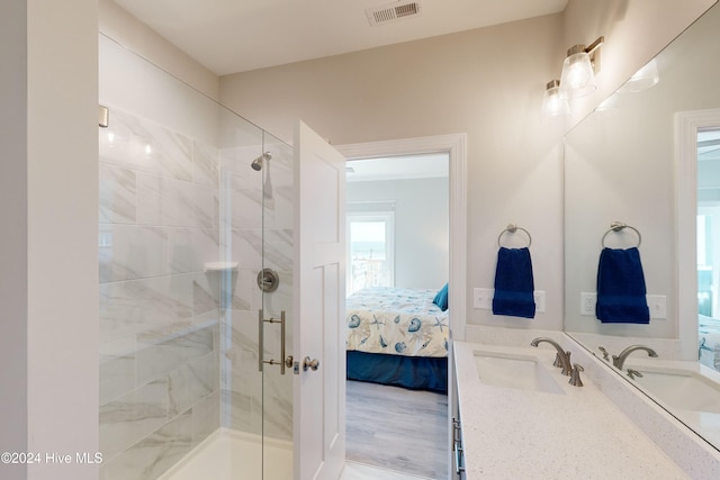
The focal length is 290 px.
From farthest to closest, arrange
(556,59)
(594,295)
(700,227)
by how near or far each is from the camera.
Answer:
(556,59), (594,295), (700,227)

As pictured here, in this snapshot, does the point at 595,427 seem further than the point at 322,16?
No

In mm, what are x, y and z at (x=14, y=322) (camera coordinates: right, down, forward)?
(-520, 123, 443)

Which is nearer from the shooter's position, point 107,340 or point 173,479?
point 107,340

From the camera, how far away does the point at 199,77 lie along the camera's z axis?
6.69 ft

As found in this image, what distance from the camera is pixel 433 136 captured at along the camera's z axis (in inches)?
68.2

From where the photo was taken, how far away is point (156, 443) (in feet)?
5.50

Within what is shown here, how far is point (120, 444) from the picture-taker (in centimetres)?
149

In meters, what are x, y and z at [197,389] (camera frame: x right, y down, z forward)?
(-1.06, 0.98, 1.93)

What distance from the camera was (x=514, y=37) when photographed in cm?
163

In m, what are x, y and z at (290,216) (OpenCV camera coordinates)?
(-0.45, -0.15, 1.90)

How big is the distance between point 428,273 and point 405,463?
3.55 m

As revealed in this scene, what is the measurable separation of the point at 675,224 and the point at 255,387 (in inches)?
89.8

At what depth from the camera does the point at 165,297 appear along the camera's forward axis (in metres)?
1.74

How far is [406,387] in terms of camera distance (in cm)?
298

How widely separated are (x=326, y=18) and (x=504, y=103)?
1.09m

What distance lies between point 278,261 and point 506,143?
1.54 m

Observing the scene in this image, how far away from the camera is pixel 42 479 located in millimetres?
450

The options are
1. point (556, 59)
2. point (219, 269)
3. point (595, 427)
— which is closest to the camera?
point (595, 427)

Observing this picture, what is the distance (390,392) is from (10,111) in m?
3.10

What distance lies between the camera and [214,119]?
79.8 inches

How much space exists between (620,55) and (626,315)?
1.02 metres
